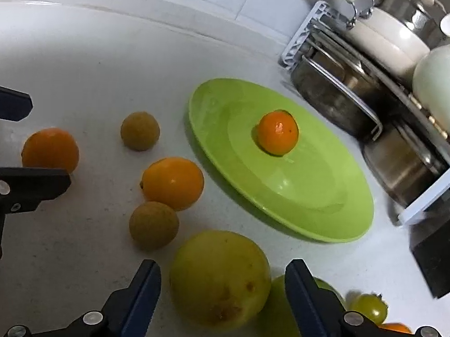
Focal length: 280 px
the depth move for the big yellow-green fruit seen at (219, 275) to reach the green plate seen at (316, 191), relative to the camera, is farther
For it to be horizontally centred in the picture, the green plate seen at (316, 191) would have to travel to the left.
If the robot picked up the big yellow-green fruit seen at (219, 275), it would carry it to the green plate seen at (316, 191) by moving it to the right in the frame.
